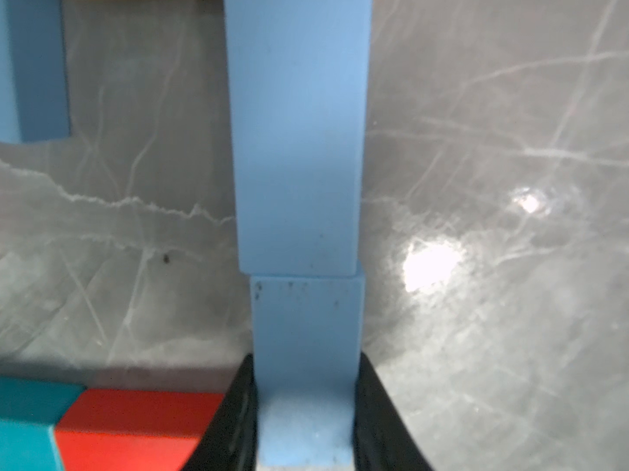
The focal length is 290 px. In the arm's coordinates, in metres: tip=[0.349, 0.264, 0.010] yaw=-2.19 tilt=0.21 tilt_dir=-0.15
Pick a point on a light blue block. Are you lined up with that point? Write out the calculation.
Light blue block: at (307, 333)
Spot straight below the gripper: (305, 375)
Offset right in the picture ~ 0.001 m
Offset up in the picture ~ 0.024 m
Picture right, in the arm's axes = (cos(yaw), sin(yaw)) = (cos(-2.19), sin(-2.19)) = (-0.580, -0.814)
Picture up, in the arm's axes = (-sin(yaw), cos(yaw)) = (0.814, -0.580)
Move = offset right * picture right + offset up * picture up = 0.001 * (-0.580, -0.814) + 0.024 * (0.814, -0.580) = (0.019, -0.015) m
Goal = tip + move = (0.349, 0.264) + (0.019, -0.015) = (0.368, 0.249) m
Length of the move = sqrt(0.019**2 + (-0.015)**2) = 0.024 m
Lined up (within 0.02 m)? 0.024 >= 0.02, so no
